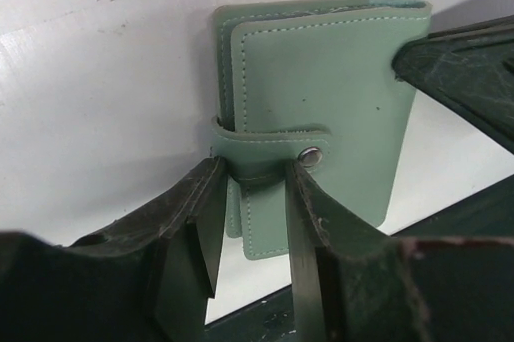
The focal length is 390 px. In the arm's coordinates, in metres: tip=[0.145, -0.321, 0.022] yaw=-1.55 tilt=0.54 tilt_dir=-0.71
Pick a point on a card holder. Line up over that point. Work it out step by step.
Card holder: pixel (323, 97)
Spot straight below the gripper: (249, 159)
Gap right in the image ≈ 0.027 m
Gap up in the image ≈ 0.025 m
Image right, in the arm's axes = (cos(yaw), sin(yaw)) = (cos(-1.55), sin(-1.55)) = (0.021, -1.000)
Image up, in the arm's axes = (-sin(yaw), cos(yaw)) = (1.000, 0.021)
Move = gap right * image right + gap up * image up = 0.027 * (0.021, -1.000) + 0.025 * (1.000, 0.021) = (0.026, -0.026) m
New position = tip + move = (0.145, -0.321) + (0.026, -0.026) = (0.171, -0.347) m
Distance to move = sqrt(0.026^2 + (-0.026)^2) = 0.037 m
Lined up already (within 0.02 m)? 0.037 >= 0.02, so no
